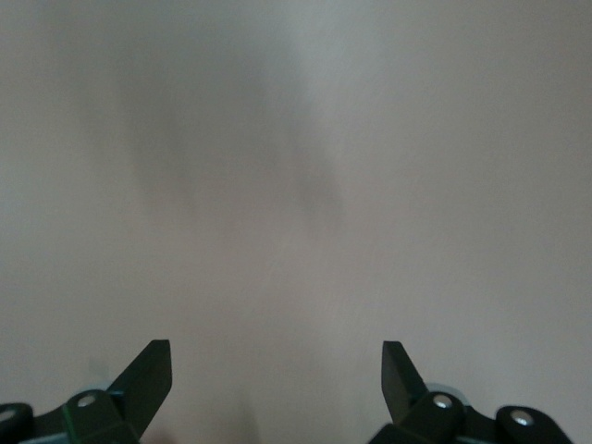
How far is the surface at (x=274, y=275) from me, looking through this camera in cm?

Approximately 30.6 cm.

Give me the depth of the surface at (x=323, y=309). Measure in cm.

Approximately 30.3 cm.

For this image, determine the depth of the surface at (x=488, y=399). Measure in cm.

Approximately 29.3 cm.

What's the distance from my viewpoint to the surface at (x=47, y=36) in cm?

Approximately 31.9 cm.

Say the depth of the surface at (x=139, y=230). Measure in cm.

Approximately 31.5 cm.

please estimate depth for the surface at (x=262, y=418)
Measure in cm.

Approximately 30.9 cm.

